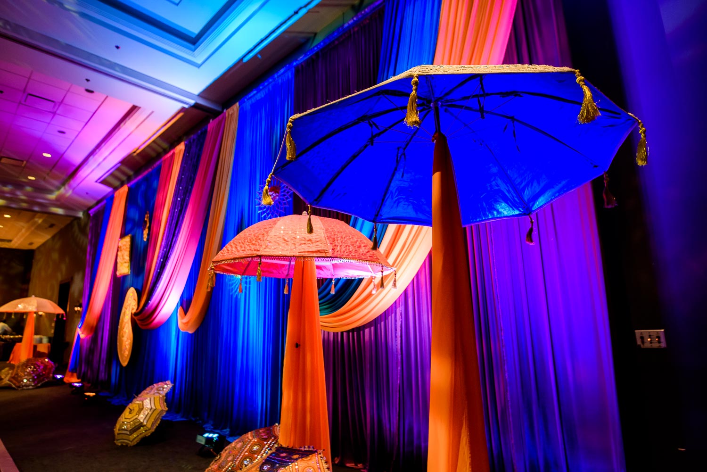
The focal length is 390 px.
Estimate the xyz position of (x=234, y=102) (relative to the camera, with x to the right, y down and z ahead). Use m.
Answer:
(-1.72, -1.92, 5.67)

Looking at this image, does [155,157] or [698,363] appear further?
[155,157]

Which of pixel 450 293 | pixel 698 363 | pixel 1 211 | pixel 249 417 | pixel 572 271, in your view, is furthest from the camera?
pixel 1 211

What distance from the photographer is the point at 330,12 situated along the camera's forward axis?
4.05 metres

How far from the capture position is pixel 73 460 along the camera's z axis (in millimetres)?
3412

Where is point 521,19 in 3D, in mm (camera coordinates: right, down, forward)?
(1073, -1384, 2512)

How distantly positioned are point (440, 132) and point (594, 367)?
1.51 meters

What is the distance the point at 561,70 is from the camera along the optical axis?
3.72 feet

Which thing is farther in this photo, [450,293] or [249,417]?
[249,417]

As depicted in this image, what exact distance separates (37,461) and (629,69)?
17.2 ft

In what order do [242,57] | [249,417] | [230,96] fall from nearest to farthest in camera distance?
[249,417], [242,57], [230,96]

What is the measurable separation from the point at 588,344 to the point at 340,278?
186cm

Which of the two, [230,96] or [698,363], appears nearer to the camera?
[698,363]

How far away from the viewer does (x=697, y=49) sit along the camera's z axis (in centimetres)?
191

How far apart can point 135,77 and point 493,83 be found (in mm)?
5236

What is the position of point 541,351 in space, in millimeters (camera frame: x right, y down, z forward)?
(1066, 653, 2232)

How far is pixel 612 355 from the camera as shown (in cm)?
198

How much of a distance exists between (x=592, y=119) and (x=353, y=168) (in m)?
0.95

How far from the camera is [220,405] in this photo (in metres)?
4.52

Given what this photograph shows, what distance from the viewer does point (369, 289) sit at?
3.02m

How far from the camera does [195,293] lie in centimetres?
495

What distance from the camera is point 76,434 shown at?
4270mm

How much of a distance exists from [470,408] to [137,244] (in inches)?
305
